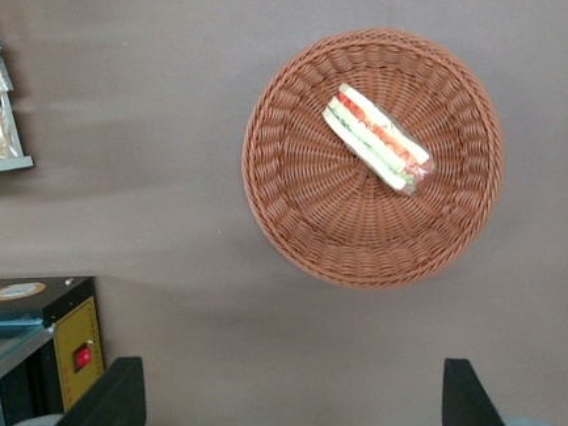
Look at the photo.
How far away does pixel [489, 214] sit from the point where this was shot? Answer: 56 centimeters.
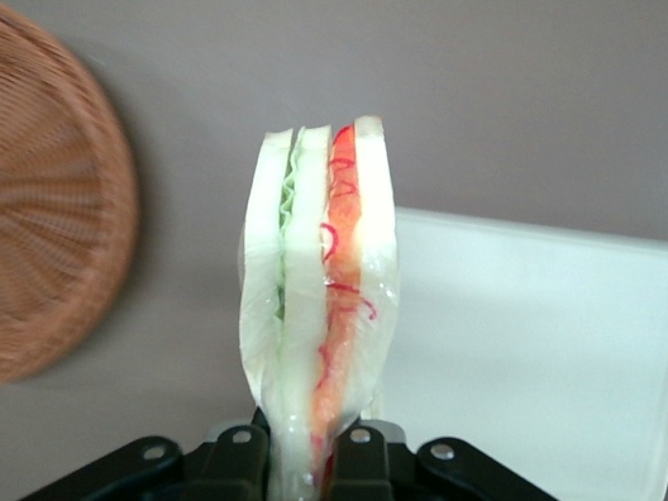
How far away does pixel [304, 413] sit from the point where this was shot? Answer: 13 centimeters.
